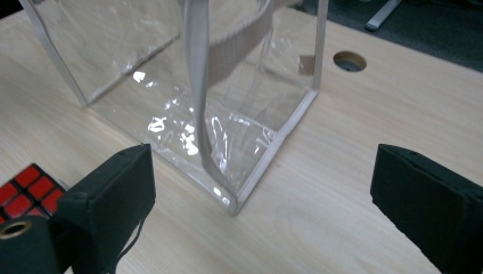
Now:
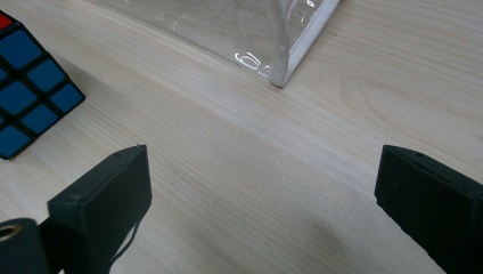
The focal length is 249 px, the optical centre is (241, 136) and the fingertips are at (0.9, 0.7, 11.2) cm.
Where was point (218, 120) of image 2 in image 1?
[192, 240]
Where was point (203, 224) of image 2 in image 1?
out of view
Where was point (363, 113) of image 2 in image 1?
[287, 238]
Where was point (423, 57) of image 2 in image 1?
[335, 189]
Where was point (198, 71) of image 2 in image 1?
[182, 197]
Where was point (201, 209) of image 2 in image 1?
out of view
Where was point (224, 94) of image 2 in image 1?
[198, 219]
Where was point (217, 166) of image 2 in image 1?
out of view
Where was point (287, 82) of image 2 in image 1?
[240, 210]
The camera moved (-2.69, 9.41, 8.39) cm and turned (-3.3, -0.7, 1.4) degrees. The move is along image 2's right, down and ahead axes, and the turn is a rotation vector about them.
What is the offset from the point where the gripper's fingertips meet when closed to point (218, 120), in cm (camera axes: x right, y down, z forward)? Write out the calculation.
Match in image 1: (192, 240)
Lens distortion: small
Corrected for the turn = (192, 240) rotated by (3.3, 0.7, -1.4) degrees = (199, 224)
Shift in y = 224 - 120 = 104 px
Pixels from centre = 224 - 136 = 88 px
Depth = (focal length * move down - pixels from centre * move ahead) / shift = (249 * 9.41 - 88 * 8.39) / 104 = (2343.09 - 738.32) / 104 = 1604.77 / 104 = 15.4 cm
Right of the camera = (x - centre x) * depth / focal length = (218 - 241) * 15.4 / 249 = -1.4 cm
Down from the camera = (y - centre y) * depth / focal length = (120 - 136) * 15.4 / 249 = -1.0 cm
Offset = (right, down, depth) - fingertips = (-1.4, -1.0, 15.4) - (0.9, 0.7, 11.2) = (-2.3, -1.7, 4.2) cm
Is that point where the fingertips would close? no
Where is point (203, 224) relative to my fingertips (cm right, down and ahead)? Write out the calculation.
Match in image 1: out of view, so can't triangulate
Depth: about 12.0 cm
Right of the camera = (x - centre x) * depth / focal length = (203 - 241) * 12.0 / 249 = -1.8 cm
Down from the camera = (y - centre y) * depth / focal length = (224 - 136) * 12.0 / 249 = 4.2 cm
Offset = (right, down, depth) - fingertips = (-1.8, 4.2, 12.0) - (0.9, 0.7, 11.2) = (-2.7, 3.5, 0.8) cm
Is that point where the fingertips would close? no
